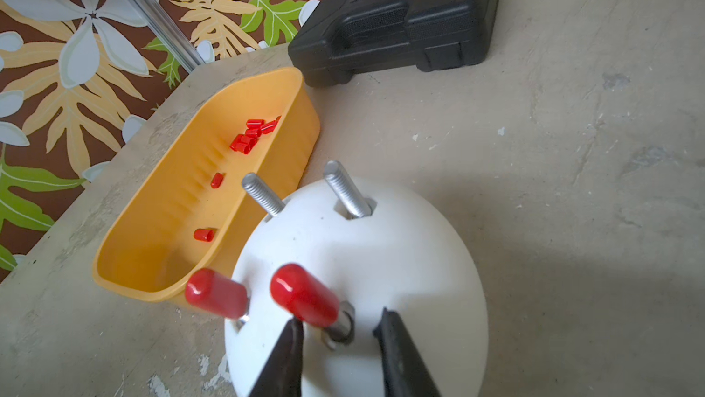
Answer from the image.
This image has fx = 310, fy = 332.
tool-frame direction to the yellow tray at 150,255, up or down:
down
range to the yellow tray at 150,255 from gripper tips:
11.9 in
